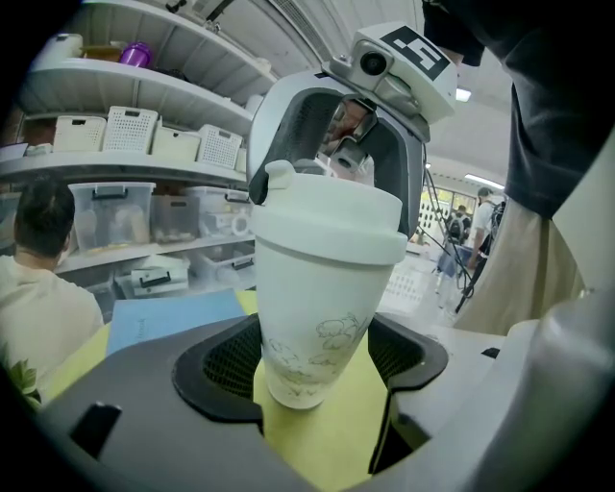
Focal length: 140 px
The difference in camera distance, pixel <200, 216> minus pixel <267, 343>, is 589 mm.
The distance between the camera and the bottle seen at <323, 288> comes out to 61 mm.
From the viewpoint of this photo, pixel <365, 346> is 200 mm away.
Along the camera's viewing axis, pixel <325, 319> is 67 mm out.
Of pixel <262, 183> and pixel <199, 238>, the more distant from the viewpoint is pixel <199, 238>.
Pixel <224, 153> has a depth from the camera of 702 mm.
Between pixel <199, 238> and the bottle seen at <323, 288>, the distance is 916 mm.
